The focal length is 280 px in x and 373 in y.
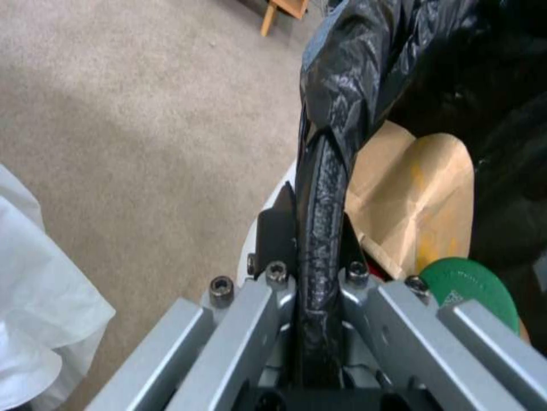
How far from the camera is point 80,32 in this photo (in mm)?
879

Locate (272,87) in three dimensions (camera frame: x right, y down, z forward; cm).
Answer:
(0.0, -39.0, 122.4)

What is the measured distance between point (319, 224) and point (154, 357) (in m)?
0.054

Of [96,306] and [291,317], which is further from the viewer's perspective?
[96,306]

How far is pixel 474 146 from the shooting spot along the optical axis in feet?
0.627

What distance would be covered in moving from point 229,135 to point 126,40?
443mm

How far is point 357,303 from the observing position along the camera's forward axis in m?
0.089

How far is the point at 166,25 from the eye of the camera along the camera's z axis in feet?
3.604

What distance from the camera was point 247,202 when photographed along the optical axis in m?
0.833

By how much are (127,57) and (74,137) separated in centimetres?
32.9

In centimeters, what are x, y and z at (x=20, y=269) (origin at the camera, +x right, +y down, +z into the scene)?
(-18.5, 3.5, 20.1)

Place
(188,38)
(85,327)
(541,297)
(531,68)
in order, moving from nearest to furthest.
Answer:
(531,68) → (541,297) → (85,327) → (188,38)

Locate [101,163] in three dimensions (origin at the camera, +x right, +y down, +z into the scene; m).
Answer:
(-0.427, -0.079, 0.689)

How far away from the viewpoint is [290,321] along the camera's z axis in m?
0.091

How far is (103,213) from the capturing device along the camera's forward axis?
0.629m

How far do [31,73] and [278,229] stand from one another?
3.061 ft

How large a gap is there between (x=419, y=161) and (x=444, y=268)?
4.5cm

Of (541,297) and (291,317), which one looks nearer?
(291,317)

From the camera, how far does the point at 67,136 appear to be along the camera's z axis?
26.98 inches

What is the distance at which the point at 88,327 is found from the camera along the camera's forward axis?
27.0 cm

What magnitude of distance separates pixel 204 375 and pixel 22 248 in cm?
22.6

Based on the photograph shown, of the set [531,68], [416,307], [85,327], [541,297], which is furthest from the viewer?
[85,327]

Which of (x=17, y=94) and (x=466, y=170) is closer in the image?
(x=466, y=170)
